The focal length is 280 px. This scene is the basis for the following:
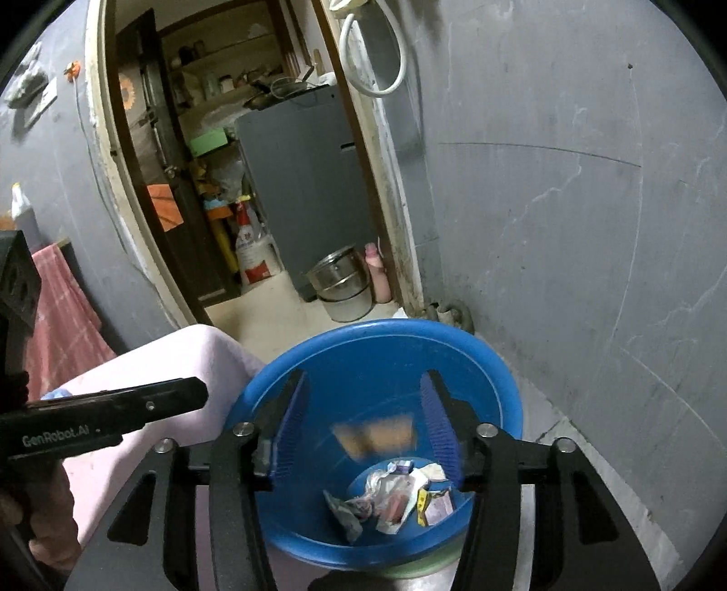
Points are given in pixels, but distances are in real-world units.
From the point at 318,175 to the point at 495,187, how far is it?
704mm

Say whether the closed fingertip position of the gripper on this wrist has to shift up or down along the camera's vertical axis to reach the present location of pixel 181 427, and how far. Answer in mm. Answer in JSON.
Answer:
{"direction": "down", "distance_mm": 55}

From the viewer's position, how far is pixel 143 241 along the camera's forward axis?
1.862 ft

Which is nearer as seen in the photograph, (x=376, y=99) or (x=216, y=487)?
(x=216, y=487)

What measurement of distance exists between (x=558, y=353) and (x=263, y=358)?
37.92 inches

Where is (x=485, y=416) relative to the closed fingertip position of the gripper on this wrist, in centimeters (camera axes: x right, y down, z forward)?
(11.5, 6.9, 9.8)

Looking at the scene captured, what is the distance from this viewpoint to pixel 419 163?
707 mm

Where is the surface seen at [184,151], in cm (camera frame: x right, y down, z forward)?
(-99.6, -85.8, 117.8)

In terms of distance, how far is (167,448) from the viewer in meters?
0.062

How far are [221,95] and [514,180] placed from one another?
6.113 feet

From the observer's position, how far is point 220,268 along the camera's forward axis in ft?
4.660

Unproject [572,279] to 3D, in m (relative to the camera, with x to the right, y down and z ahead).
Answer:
(0.382, -0.043, 0.398)

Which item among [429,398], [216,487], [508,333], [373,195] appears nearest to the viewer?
[216,487]

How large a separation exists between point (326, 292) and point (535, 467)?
0.939m

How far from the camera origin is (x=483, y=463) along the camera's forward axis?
0.065 metres

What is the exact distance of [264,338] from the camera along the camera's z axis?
1.112 m

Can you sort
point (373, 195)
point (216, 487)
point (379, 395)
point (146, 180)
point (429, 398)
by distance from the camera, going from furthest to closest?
point (146, 180), point (373, 195), point (379, 395), point (429, 398), point (216, 487)

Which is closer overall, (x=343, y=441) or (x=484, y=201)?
(x=343, y=441)

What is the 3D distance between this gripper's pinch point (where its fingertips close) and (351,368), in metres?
0.217

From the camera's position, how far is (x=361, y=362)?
33.9 centimetres

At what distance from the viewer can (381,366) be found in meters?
0.338

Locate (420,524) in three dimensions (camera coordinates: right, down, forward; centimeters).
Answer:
(8.7, 31.9, 30.3)

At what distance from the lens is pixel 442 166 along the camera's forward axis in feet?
2.116

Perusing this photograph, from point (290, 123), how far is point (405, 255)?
0.654 metres

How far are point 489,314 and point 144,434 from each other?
2.570ft

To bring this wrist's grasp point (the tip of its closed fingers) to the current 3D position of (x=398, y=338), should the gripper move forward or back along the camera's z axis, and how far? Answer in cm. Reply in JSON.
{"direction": "forward", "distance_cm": 18.6}

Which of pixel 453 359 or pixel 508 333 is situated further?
pixel 508 333
